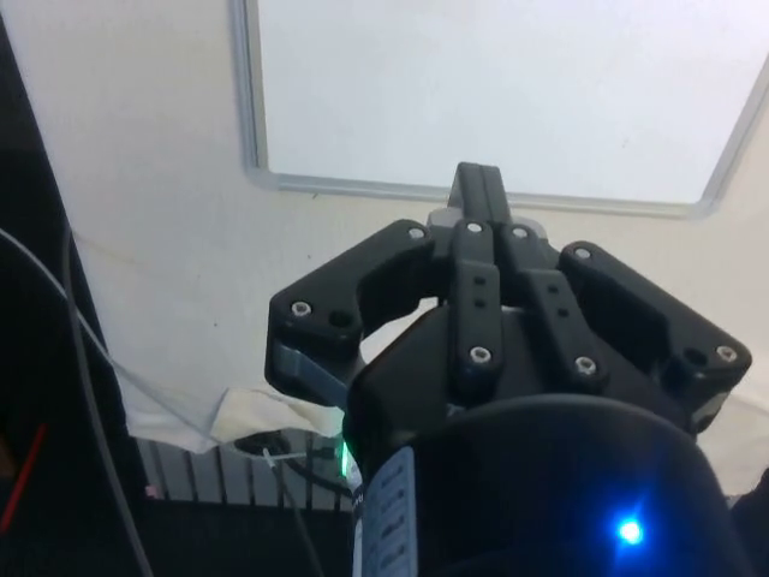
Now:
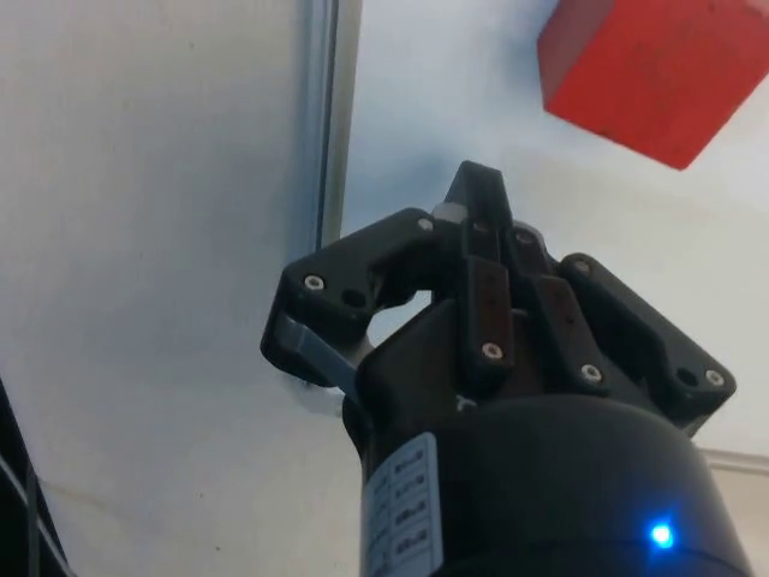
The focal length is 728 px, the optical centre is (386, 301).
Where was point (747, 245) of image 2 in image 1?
[500, 40]
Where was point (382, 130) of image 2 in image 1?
out of view
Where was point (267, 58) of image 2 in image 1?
out of view
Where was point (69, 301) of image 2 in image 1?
[101, 119]
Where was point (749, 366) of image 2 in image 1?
[526, 128]
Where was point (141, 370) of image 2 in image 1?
[150, 171]
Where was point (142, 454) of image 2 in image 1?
[156, 244]
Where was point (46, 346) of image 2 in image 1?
[88, 157]
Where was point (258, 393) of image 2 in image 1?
[228, 183]
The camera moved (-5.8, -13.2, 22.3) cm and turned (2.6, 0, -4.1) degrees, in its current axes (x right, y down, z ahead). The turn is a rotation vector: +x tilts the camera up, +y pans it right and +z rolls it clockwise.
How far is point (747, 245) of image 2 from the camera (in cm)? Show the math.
In image 1: (500, 40)
Lens distortion: small
Corrected for the turn = (500, 40) rotated by (-2.6, 0, 4.1) degrees = (515, 85)
Shift in x = 515 - 747 = -232 px
Pixels from centre = 515 - 386 = 129 px
Depth = (focal length · move right - pixels from centre · move ahead) / shift = (728 · (-5.8) - 129 · 22.3) / (-232) = (-4222.4 - 2876.7) / (-232) = -7099.1 / (-232) = 30.6 cm
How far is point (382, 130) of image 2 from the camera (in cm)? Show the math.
In image 1: out of view, so can't triangulate
Estimated depth ≈ 28.1 cm
